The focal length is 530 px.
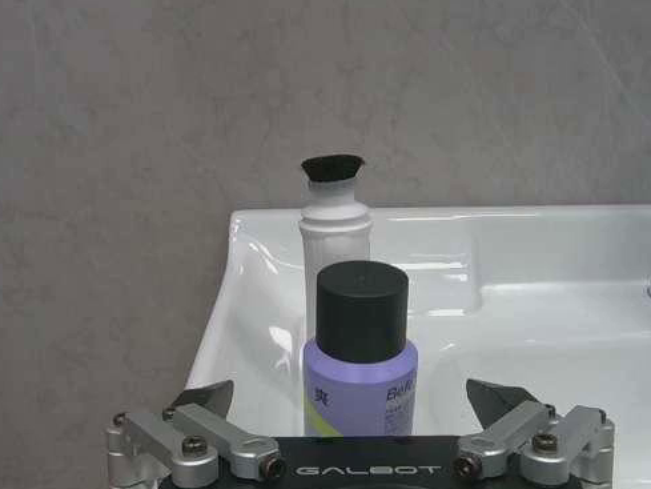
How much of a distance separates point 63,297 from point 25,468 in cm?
22.1

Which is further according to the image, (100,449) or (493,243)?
(100,449)

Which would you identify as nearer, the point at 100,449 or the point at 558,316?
the point at 558,316

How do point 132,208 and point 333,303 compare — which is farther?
point 132,208

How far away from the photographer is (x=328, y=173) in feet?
0.874

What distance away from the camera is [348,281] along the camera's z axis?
191 millimetres

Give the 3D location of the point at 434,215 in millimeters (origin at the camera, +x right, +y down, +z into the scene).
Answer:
(97, -26, 469)

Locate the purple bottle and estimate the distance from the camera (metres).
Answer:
(361,351), 0.184 metres

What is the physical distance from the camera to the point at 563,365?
399 millimetres

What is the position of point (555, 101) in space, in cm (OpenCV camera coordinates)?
(20.1, -12.4, 46.0)

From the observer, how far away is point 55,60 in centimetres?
42.7

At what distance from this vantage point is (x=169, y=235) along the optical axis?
481 millimetres

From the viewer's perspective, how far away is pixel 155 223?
0.476 m

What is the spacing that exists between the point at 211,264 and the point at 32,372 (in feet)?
0.727

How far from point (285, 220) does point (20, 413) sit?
355 millimetres

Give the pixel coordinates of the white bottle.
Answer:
(334, 211)

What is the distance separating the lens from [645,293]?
0.466 meters

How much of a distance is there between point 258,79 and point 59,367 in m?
0.347

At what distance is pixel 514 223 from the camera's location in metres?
0.469
